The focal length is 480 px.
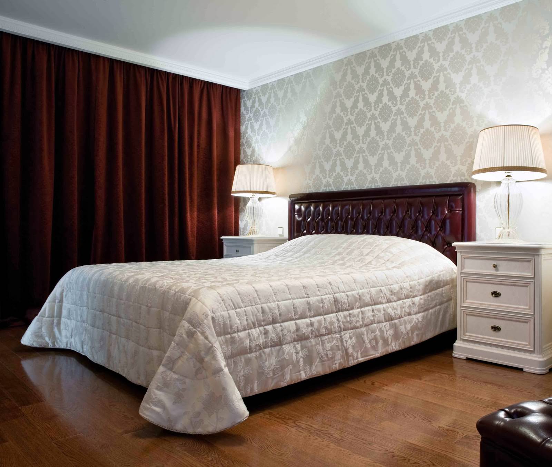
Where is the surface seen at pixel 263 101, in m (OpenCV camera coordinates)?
(-0.13, -1.38, 5.04)

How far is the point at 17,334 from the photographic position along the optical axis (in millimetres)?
3473

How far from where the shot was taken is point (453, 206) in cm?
332

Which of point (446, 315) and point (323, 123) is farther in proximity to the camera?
point (323, 123)

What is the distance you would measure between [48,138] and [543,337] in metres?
3.79

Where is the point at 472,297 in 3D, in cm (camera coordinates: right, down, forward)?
(116, 37, 284)

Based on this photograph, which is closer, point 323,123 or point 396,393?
point 396,393

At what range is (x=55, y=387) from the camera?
2.28m

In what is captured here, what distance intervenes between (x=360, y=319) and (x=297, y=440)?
2.77 ft

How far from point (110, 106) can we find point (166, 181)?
817 millimetres

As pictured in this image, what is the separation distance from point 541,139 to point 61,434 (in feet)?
10.0

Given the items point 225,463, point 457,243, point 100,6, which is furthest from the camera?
point 100,6

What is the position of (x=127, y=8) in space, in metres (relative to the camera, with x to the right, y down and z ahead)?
(-1.07, -1.61, 3.46)

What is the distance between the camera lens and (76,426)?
6.04ft

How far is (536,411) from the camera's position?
3.89ft

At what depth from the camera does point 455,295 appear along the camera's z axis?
3.11 metres

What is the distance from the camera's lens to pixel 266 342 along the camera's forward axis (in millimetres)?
2045

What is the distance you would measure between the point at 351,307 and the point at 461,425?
2.44 ft

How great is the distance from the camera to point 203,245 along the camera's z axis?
4973 mm

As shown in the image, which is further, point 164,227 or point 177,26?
point 164,227

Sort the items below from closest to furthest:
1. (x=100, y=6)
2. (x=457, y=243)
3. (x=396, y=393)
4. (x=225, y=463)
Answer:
1. (x=225, y=463)
2. (x=396, y=393)
3. (x=457, y=243)
4. (x=100, y=6)

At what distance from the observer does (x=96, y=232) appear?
13.6 ft

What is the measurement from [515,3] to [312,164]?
2.01 meters
